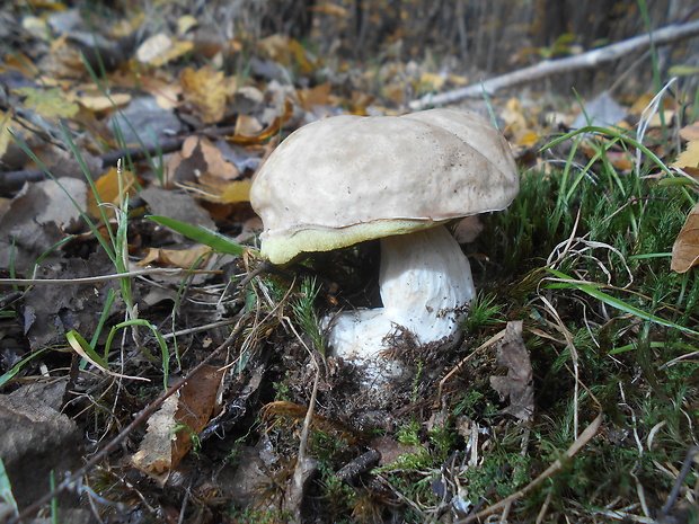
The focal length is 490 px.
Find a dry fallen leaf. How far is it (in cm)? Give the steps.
Location: (177, 425)
Opposite edges: (144, 472), (217, 367)
Span in pixels = sqrt((217 - 144)^2 + (472 - 367)^2) = 128 px
Real span: about 4.6 cm
Depth = focal length * real span / span in pixels = 490 * 4.6 / 128 = 17.6 cm
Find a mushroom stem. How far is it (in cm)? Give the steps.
Location: (407, 299)
Opposite edges: (351, 361), (458, 243)
Span in pixels = sqrt((458 - 351)^2 + (361 - 243)^2) = 159 px
Real span: about 6.2 cm
Depth = focal length * real span / span in pixels = 490 * 6.2 / 159 = 19.1 cm
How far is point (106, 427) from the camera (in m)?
0.179
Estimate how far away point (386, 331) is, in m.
0.193
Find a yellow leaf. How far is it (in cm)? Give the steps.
Location: (176, 257)
Opposite edges: (138, 263), (210, 254)
Span in pixels = sqrt((210 - 138)^2 + (263 - 254)^2) = 73 px
Real span: about 3.5 cm
Depth = focal length * real span / span in pixels = 490 * 3.5 / 73 = 23.5 cm
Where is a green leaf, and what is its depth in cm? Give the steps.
Location: (201, 236)
Opposite edges: (149, 215), (242, 251)
Span in pixels = sqrt((242 - 149)^2 + (251 - 215)^2) = 100 px
Real span: about 3.9 cm
Depth = focal length * real span / span in pixels = 490 * 3.9 / 100 = 19.1 cm
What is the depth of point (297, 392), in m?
0.194
